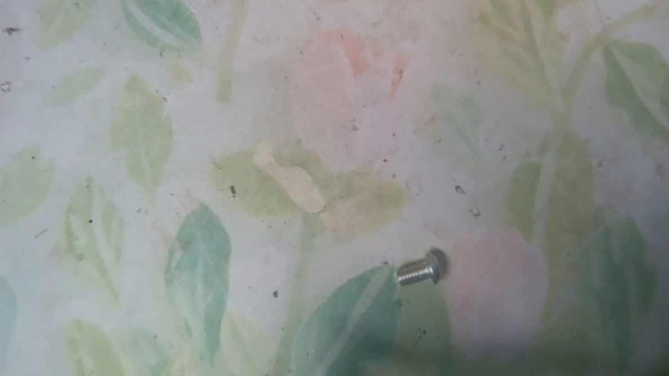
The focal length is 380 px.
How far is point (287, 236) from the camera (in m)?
0.130
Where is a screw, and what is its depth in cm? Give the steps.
Pixel: (425, 268)
Endpoints: (398, 285), (445, 259)
Apparent size = √((445 - 398)² + (285 - 259)²) = 54 px
Actual size ≈ 1.7 cm
Depth = focal length · actual size / apparent size = 380 · 1.7 / 54 = 12.0 cm
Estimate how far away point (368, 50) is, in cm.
13.3
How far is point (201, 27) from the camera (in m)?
0.138
